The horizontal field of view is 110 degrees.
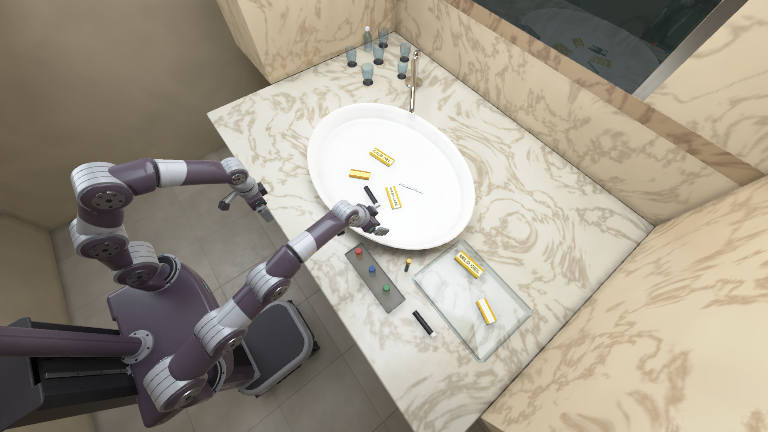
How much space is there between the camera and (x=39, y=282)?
1818mm

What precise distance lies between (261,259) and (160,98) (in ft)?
4.488

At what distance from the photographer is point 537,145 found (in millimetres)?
1441

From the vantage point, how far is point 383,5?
1713mm

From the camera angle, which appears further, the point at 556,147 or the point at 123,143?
the point at 123,143

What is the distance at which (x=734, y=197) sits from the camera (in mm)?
909

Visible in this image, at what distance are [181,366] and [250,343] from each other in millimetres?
1062

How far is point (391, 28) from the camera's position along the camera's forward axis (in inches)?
73.78

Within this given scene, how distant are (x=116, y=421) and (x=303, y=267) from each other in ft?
4.422

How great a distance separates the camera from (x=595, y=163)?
1.292 meters

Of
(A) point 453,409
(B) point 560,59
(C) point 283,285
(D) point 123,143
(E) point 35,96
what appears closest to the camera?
(C) point 283,285

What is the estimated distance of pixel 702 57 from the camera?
852 mm

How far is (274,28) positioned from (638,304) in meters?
1.909

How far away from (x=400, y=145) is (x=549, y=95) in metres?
0.741

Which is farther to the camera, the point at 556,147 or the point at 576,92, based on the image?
the point at 556,147

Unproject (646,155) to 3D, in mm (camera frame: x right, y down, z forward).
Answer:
(1074, -247, 1110)

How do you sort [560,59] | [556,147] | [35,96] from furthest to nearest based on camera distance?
[35,96] > [556,147] > [560,59]

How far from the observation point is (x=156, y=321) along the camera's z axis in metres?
0.834

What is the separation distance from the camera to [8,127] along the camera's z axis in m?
1.599

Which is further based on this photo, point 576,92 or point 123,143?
point 123,143

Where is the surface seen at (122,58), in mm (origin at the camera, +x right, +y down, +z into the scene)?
(-1625, -979, 1687)

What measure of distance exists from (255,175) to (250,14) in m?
0.778

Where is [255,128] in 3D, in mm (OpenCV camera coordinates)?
(-695, -473, 1468)
